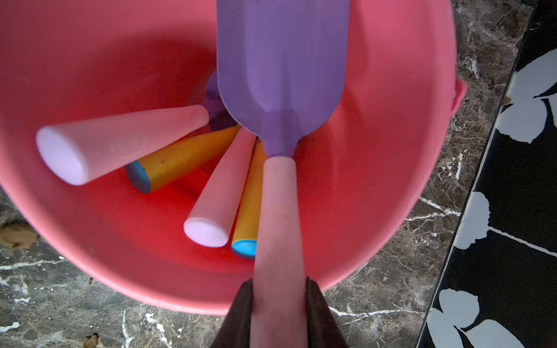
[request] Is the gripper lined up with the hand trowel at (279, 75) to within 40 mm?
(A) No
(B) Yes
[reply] (A) No
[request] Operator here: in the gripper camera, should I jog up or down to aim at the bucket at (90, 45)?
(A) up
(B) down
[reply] (A) up
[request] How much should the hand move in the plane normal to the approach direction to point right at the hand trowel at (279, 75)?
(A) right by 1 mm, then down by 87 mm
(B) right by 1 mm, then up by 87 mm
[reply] (B) right by 1 mm, then up by 87 mm
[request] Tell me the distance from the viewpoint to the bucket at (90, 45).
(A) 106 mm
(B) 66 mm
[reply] (A) 106 mm
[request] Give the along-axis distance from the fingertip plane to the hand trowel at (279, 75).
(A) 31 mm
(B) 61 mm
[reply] (B) 61 mm
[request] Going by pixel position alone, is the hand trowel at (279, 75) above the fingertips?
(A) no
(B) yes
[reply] (B) yes
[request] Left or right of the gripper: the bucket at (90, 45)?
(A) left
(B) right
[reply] (A) left
